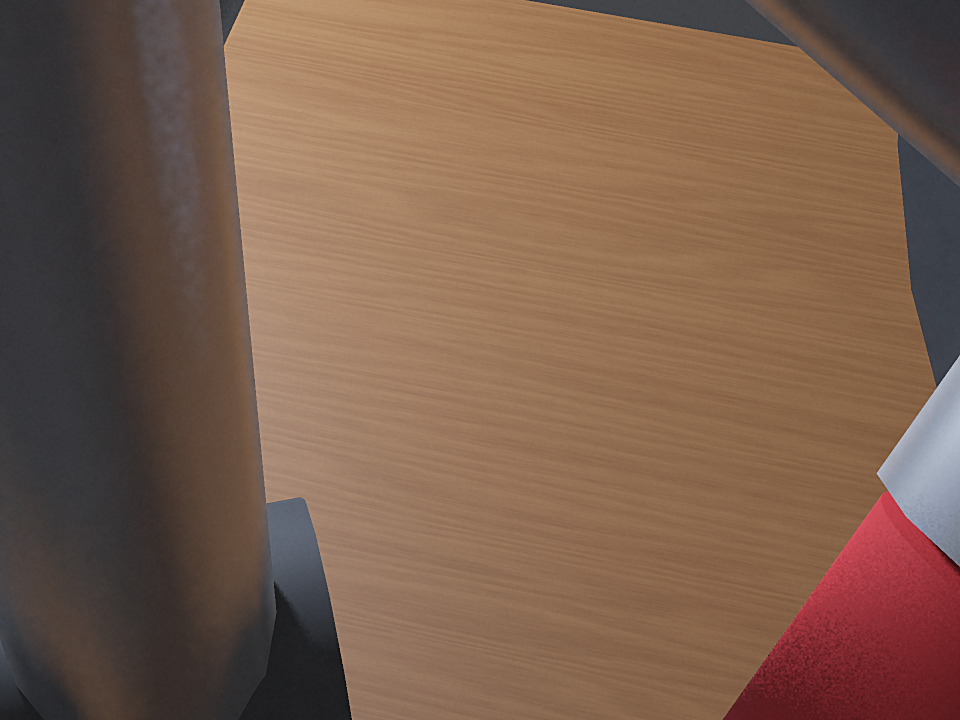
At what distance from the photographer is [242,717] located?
0.608 meters

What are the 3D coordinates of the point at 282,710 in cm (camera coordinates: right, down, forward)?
(-5.5, 9.8, 61.0)

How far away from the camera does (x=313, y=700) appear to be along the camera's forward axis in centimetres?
61.1

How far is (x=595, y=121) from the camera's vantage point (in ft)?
3.159

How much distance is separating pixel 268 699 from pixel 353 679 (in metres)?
0.177

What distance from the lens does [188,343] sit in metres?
0.440

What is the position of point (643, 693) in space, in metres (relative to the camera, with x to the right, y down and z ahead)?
(0.059, 0.120, 0.782)

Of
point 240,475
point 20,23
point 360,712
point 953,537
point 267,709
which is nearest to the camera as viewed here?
point 953,537

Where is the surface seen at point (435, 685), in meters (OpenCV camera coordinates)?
(-0.016, 0.117, 0.783)

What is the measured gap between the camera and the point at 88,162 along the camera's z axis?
14.67 inches

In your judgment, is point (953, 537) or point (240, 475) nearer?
point (953, 537)

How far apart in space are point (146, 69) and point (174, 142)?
25mm

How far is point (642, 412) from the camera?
861 millimetres

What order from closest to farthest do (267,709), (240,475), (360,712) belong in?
(240,475)
(267,709)
(360,712)

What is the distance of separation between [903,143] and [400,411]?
21.82 inches

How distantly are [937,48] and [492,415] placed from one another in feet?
2.033

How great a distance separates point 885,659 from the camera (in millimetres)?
280

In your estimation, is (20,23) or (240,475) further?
(240,475)

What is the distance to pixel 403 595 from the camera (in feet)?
2.646

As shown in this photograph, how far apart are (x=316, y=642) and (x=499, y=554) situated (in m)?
0.213

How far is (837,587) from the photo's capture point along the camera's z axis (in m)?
0.295

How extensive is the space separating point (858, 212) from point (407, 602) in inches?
10.78
